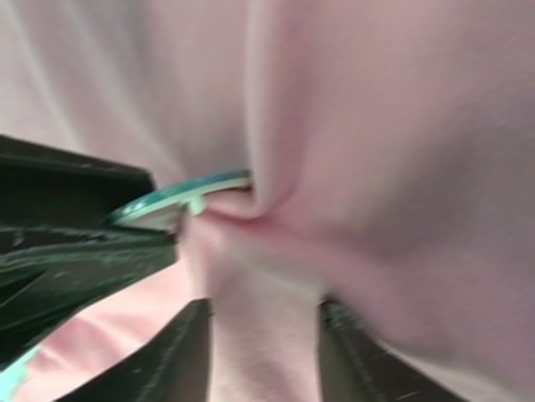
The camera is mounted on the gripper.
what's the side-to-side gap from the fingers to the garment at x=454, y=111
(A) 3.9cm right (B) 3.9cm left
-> A
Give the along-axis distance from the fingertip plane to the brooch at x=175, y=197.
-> 2.3cm
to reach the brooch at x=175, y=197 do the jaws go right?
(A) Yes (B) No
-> B
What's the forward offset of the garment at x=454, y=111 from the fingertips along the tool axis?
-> 1.4cm
